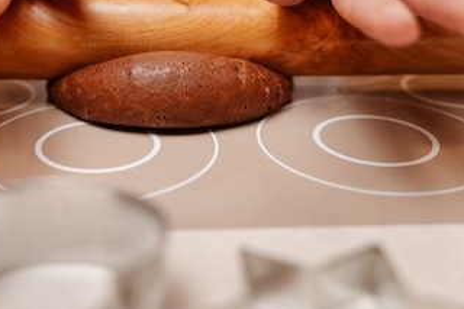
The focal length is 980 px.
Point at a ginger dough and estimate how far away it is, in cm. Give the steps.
Pixel: (170, 92)
Edge pixels: (48, 92), (289, 89)
Size in pixels = √((289 - 48)² + (92 - 89)²) = 241 px
Physical size ≈ 9.5 cm
Depth = focal length · physical size / size in pixels = 980 · 9.5 / 241 = 38.6 cm
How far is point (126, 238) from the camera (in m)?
0.300
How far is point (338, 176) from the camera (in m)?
0.356
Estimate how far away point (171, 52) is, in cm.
40.1
